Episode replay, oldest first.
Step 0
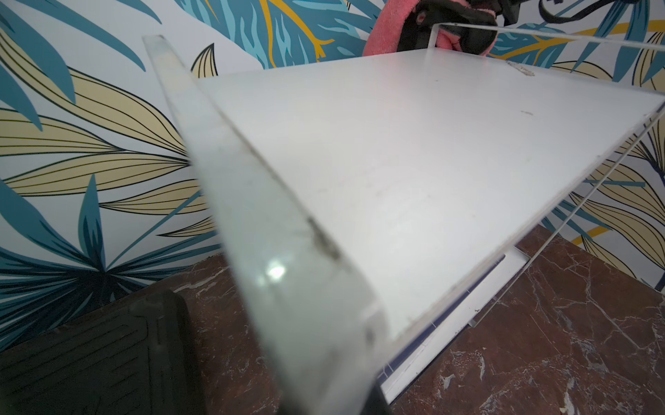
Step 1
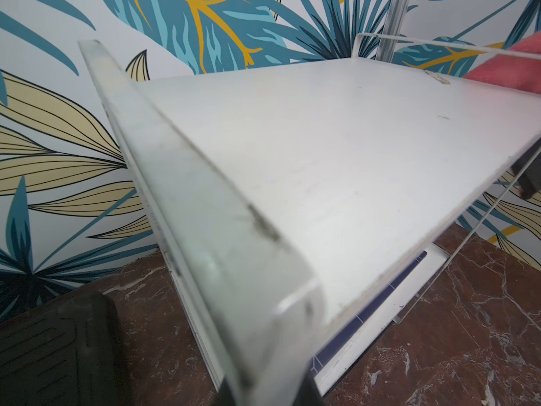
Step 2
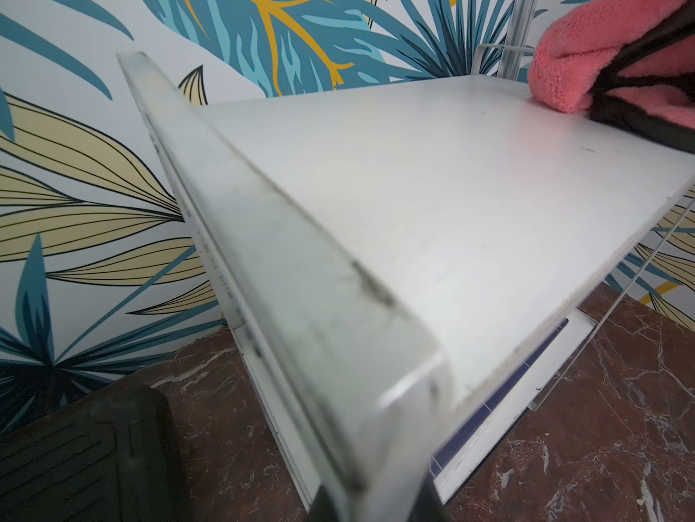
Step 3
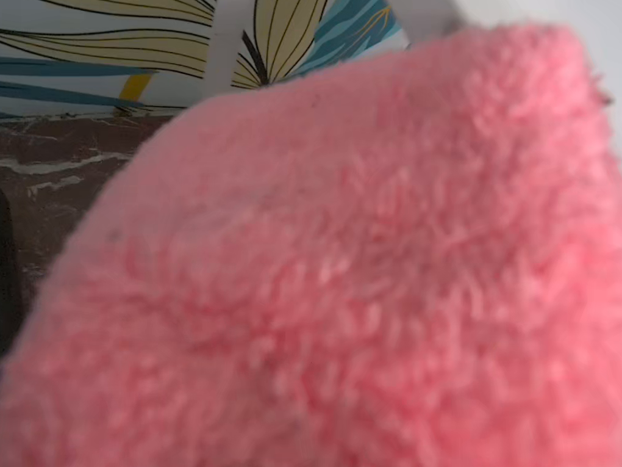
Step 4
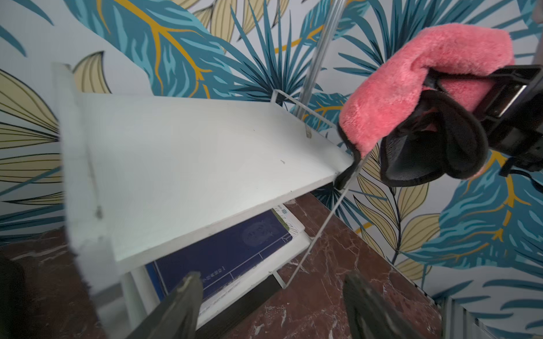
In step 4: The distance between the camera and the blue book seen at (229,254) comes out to 27 cm.
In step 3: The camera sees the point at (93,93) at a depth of 43 cm.
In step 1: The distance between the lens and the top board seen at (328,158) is 8 cm.
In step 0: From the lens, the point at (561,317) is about 41 cm away.
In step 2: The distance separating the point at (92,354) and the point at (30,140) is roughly 26 cm.
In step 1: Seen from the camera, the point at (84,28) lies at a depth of 28 cm.
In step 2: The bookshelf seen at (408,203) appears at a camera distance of 7 cm.
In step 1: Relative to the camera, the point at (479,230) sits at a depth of 63 cm.
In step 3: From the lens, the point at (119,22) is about 38 cm away.
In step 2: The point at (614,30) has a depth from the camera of 15 cm.
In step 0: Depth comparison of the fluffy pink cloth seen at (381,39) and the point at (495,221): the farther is the fluffy pink cloth seen at (381,39).
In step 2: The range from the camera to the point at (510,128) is 15 cm.
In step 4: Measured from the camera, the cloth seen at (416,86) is 19 cm away.
